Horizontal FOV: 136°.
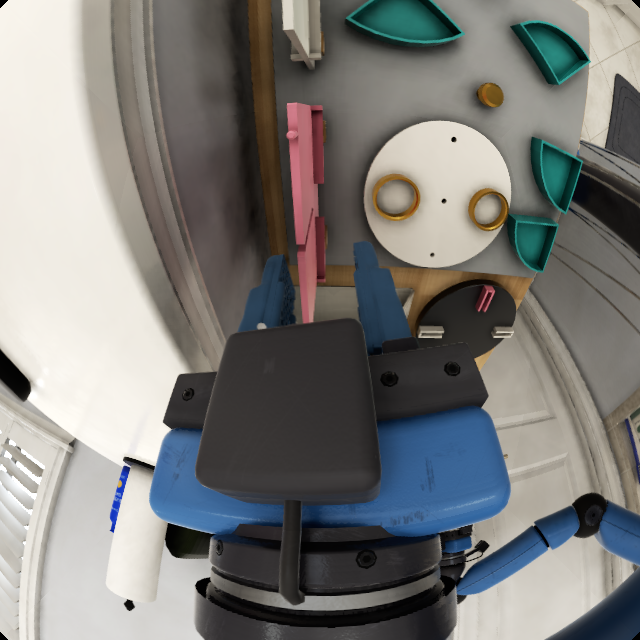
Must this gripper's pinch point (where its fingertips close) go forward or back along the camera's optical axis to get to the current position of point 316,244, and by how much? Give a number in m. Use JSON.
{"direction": "forward", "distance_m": 0.120}

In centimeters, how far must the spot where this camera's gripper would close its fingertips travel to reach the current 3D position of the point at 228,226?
15.0

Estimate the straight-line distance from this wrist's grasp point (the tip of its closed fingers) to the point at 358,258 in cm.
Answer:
3.1

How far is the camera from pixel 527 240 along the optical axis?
0.300 m

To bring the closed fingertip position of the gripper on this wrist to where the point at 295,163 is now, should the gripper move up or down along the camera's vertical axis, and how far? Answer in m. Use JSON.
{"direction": "up", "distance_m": 0.056}

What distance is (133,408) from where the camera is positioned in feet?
0.570

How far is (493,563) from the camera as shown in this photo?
286 mm

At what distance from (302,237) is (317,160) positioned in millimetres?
103

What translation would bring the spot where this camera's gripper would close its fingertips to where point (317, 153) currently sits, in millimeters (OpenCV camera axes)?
(-4, -118, 53)

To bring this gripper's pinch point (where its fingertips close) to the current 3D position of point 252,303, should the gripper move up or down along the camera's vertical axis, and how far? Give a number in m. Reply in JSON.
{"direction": "down", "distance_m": 0.023}

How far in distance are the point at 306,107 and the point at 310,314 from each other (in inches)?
6.50

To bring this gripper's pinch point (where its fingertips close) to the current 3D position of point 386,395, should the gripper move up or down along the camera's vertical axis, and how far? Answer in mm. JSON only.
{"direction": "down", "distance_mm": 50}

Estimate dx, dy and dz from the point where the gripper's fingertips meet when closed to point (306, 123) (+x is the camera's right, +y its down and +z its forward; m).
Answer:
(-0.011, -0.107, -0.002)

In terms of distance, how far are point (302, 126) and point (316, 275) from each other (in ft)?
0.581

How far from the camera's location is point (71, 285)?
0.281 feet

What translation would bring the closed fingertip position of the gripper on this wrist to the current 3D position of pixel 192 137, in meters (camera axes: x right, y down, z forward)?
(-0.098, -0.108, 0.000)

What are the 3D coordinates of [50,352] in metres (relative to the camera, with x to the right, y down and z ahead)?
(-0.207, 0.025, 0.132)

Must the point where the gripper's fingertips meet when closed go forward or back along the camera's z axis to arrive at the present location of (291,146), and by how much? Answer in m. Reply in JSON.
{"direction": "back", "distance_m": 0.031}

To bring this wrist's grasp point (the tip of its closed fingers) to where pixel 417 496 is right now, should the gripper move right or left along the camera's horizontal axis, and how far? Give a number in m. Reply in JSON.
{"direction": "right", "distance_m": 0.019}

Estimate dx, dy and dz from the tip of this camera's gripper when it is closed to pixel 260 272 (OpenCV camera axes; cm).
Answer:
(-8.8, -3.9, 22.8)
